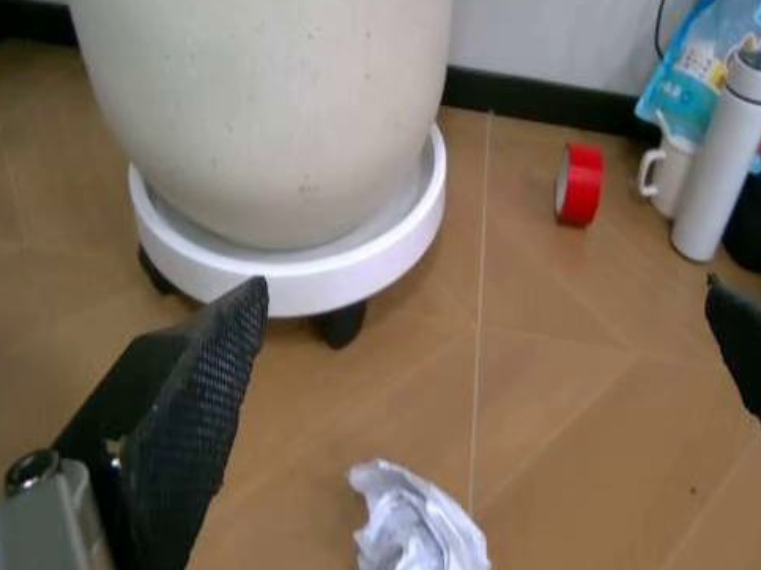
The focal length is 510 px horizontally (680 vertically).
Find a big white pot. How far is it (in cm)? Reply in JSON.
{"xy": [263, 41], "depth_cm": 40.2}
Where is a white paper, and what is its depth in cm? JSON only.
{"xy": [424, 564], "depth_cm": 39.2}
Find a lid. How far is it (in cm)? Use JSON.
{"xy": [757, 76], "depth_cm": 61.8}
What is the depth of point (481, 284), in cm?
68.8
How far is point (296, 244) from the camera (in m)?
0.525
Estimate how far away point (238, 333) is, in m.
0.106
